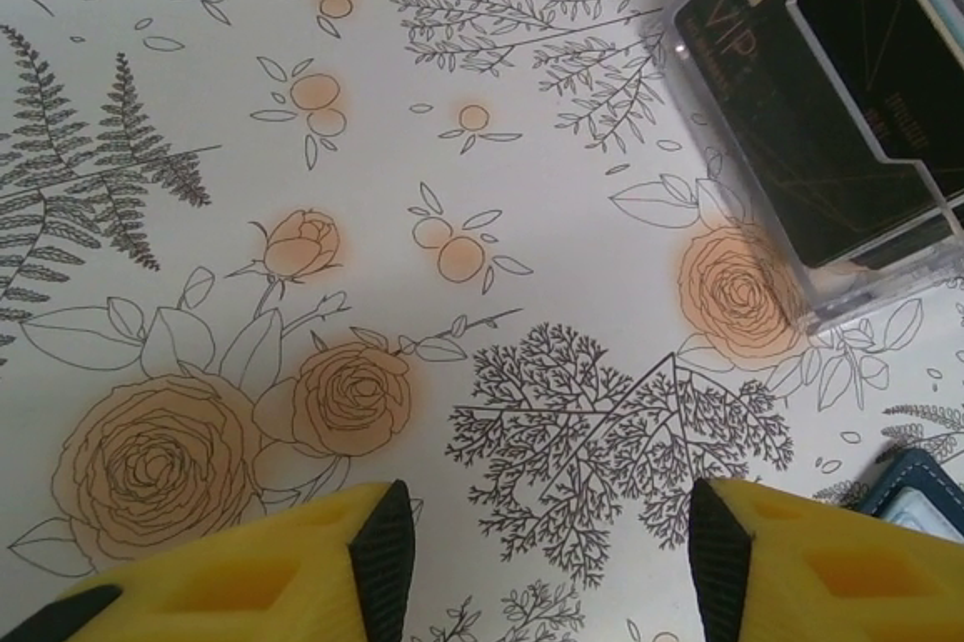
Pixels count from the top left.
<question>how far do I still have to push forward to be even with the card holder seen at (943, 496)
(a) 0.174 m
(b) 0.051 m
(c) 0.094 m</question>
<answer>(b) 0.051 m</answer>
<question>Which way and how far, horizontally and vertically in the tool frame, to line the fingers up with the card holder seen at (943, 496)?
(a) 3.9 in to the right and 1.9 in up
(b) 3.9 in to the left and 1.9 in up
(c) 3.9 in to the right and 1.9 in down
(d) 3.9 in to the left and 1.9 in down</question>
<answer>(c) 3.9 in to the right and 1.9 in down</answer>
